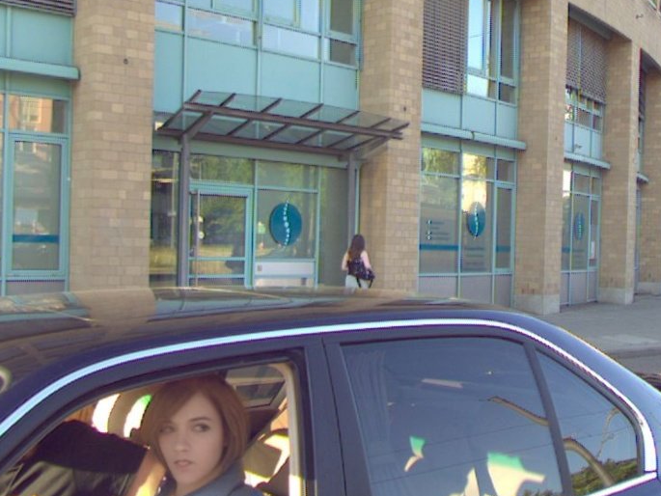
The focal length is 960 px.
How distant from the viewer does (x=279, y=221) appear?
625 inches

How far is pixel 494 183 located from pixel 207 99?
28.5 feet

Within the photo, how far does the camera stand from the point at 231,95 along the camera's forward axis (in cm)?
1341

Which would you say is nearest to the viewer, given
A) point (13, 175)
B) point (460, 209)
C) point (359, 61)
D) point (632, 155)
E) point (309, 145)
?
point (13, 175)

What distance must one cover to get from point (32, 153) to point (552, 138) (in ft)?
38.4

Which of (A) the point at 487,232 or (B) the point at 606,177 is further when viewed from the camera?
(B) the point at 606,177

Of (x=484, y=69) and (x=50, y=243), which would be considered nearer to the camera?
(x=50, y=243)

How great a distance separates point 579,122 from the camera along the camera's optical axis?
78.0 ft

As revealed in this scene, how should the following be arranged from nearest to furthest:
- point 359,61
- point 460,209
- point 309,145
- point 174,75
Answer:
point 174,75 < point 309,145 < point 359,61 < point 460,209

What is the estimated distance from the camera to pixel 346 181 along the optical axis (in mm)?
16527

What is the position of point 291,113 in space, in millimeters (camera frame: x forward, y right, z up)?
(14352, -568, 1939)

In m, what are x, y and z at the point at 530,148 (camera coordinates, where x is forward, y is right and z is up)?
(20.89, 4.38, 2.11)

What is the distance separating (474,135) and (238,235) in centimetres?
584

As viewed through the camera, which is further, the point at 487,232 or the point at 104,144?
the point at 487,232

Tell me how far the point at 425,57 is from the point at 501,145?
128 inches

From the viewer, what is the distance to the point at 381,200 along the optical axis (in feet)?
54.6

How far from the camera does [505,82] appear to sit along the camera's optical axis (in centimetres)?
2163

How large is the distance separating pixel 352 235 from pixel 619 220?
12.8 meters

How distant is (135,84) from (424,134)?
6.81m

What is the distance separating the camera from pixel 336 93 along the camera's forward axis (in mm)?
16696

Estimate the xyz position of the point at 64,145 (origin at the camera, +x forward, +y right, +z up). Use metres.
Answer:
(13.48, -3.71, 1.37)

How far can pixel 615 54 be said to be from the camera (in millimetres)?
25308

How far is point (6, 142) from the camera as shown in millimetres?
12966
